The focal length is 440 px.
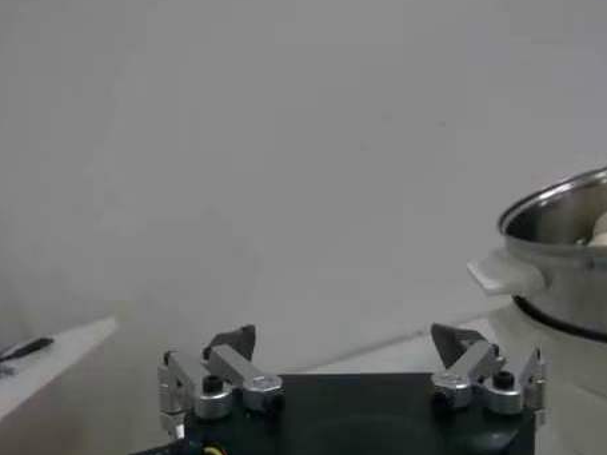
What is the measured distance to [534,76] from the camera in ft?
2.15

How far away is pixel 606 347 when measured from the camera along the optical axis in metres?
0.30

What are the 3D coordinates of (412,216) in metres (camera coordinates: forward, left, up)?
(0.703, -0.177, 0.017)

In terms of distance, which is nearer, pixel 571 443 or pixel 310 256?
pixel 571 443

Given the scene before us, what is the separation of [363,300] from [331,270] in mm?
75

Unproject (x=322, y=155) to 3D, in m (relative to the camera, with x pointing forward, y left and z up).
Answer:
(0.700, -0.030, 0.114)

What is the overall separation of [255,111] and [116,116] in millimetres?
226

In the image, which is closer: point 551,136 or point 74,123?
point 551,136

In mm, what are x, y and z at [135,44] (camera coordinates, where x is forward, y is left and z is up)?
(696, 263, 286)

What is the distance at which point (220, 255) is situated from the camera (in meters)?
0.74

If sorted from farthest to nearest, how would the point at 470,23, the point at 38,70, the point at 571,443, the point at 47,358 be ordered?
1. the point at 38,70
2. the point at 470,23
3. the point at 47,358
4. the point at 571,443

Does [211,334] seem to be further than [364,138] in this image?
Yes

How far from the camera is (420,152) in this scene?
0.69 m

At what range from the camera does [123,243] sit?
0.75 m

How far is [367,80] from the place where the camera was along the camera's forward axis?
676 mm

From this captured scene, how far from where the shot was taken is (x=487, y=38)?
2.136ft

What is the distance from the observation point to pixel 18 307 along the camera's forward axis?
0.79 meters

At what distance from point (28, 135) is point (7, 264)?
0.23m

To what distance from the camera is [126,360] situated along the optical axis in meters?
0.79

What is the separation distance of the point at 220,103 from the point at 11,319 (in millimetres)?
537

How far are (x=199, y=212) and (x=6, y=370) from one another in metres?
0.33

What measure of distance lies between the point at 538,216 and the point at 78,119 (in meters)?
0.69

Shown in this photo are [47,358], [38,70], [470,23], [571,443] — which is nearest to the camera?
[571,443]
